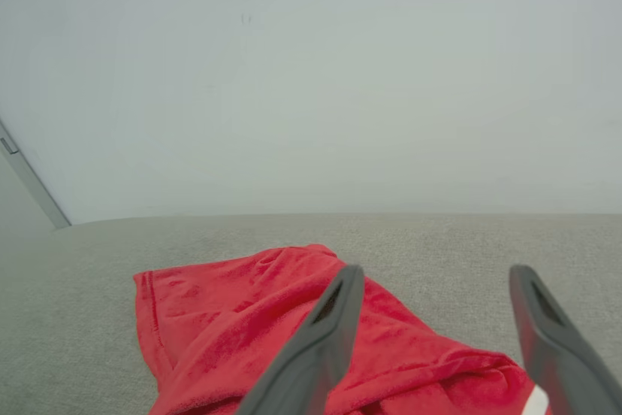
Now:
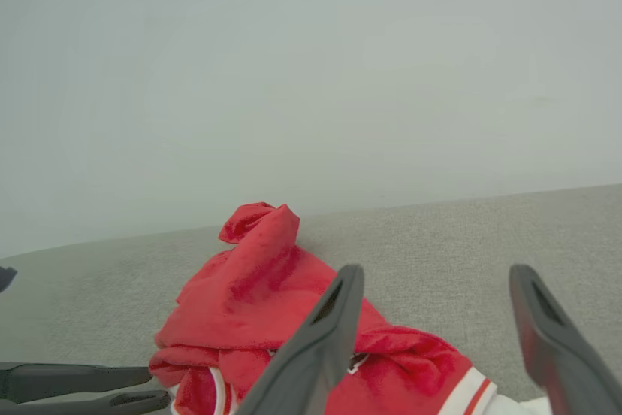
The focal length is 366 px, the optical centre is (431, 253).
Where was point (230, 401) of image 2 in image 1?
hidden
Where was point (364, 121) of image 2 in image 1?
[433, 128]
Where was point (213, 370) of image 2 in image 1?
hidden
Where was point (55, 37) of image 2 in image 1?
[159, 25]
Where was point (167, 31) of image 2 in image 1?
[261, 29]
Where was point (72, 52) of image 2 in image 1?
[172, 40]
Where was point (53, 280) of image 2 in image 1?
[141, 248]
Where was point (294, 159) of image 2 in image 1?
[362, 158]
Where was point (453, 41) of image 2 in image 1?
[529, 59]
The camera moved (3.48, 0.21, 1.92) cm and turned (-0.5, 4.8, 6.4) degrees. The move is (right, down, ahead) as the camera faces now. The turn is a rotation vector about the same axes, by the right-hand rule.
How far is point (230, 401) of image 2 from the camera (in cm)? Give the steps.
Match in image 1: hidden, so can't triangulate
Depth ≈ 19.7 cm
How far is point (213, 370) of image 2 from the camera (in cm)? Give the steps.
Match in image 1: hidden, so can't triangulate
Depth ≈ 21.1 cm
